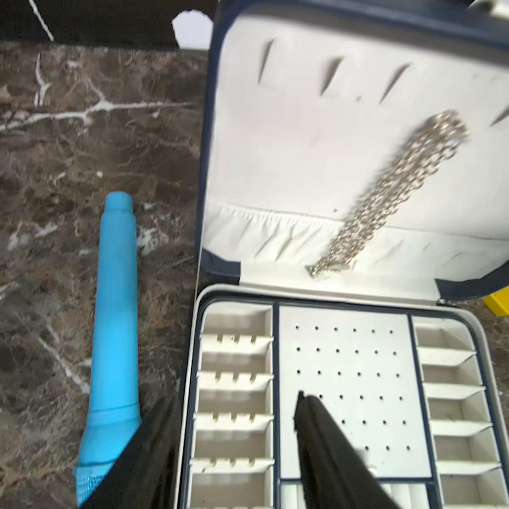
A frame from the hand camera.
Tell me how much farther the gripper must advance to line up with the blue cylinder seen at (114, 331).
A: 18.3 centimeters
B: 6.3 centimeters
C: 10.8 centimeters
C
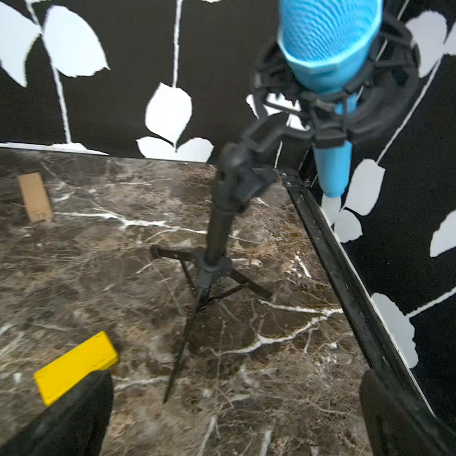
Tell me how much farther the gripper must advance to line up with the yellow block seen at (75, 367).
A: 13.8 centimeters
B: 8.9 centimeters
B
